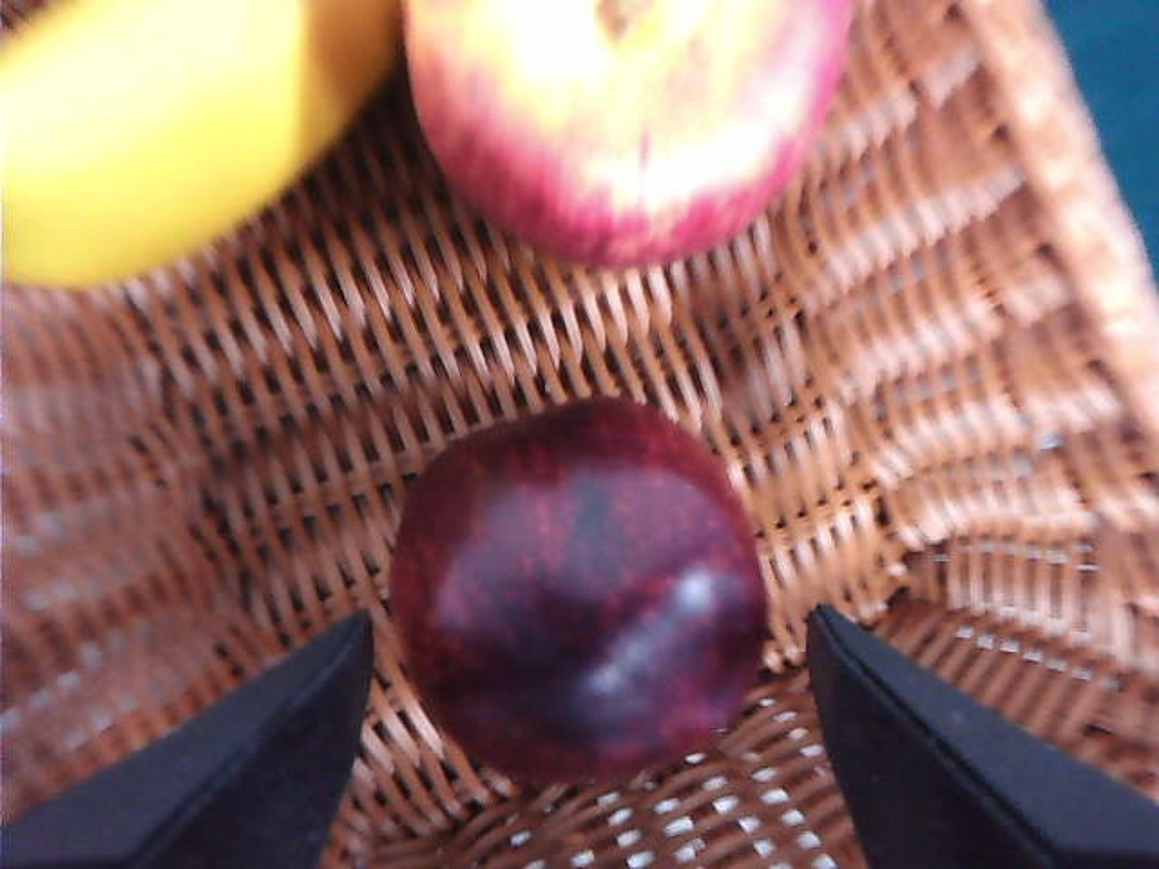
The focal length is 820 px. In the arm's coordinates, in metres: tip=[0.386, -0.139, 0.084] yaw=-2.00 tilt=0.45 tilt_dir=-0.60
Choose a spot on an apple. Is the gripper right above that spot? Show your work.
Apple: at (576, 589)
Spot straight below the gripper: (599, 633)
Offset right in the image ≈ -0.003 m
Offset up in the image ≈ 0.007 m
Image right, in the arm's axes = (cos(yaw), sin(yaw)) = (cos(-2.00), sin(-2.00)) = (-0.416, -0.909)
Image up, in the arm's axes = (-sin(yaw), cos(yaw)) = (0.909, -0.416)
Move = offset right · image right + offset up · image up = -0.003 · (-0.416, -0.909) + 0.007 · (0.909, -0.416) = (0.008, 0.000) m
Goal = tip + move = (0.386, -0.139) + (0.008, 0.000) = (0.394, -0.139) m
Length of the move = √(0.008² + 0.000²) = 0.008 m
Lined up (within 0.02 m)? 0.008 < 0.02, so yes
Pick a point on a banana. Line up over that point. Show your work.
Banana: at (158, 118)
Spot straight below the gripper: (599, 633)
Offset right in the image ≈ -0.063 m
Offset up in the image ≈ 0.075 m
Image right, in the arm's axes = (cos(yaw), sin(yaw)) = (cos(-2.00), sin(-2.00)) = (-0.416, -0.909)
Image up, in the arm's axes = (-sin(yaw), cos(yaw)) = (0.909, -0.416)
Move = offset right · image right + offset up · image up = -0.063 · (-0.416, -0.909) + 0.075 · (0.909, -0.416) = (0.094, 0.026) m
Goal = tip + move = (0.386, -0.139) + (0.094, 0.026) = (0.480, -0.113) m
Length of the move = √(0.094² + 0.026²) = 0.098 m
Lined up to begin with (within 0.02 m)? 0.098 ≥ 0.02, so no
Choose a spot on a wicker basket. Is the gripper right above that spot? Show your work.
Wicker basket: at (915, 361)
Spot straight below the gripper: (599, 633)
Offset right in the image ≈ 0.066 m
Offset up in the image ≈ 0.047 m
Image right, in the arm's axes = (cos(yaw), sin(yaw)) = (cos(-2.00), sin(-2.00)) = (-0.416, -0.909)
Image up, in the arm's axes = (-sin(yaw), cos(yaw)) = (0.909, -0.416)
Move = offset right · image right + offset up · image up = 0.066 · (-0.416, -0.909) + 0.047 · (0.909, -0.416) = (0.015, -0.080) m
Goal = tip + move = (0.386, -0.139) + (0.015, -0.080) = (0.401, -0.219) m
Length of the move = √(0.015² + (-0.080)²) = 0.081 m
Lined up (within 0.02 m)? 0.081 ≥ 0.02, so no
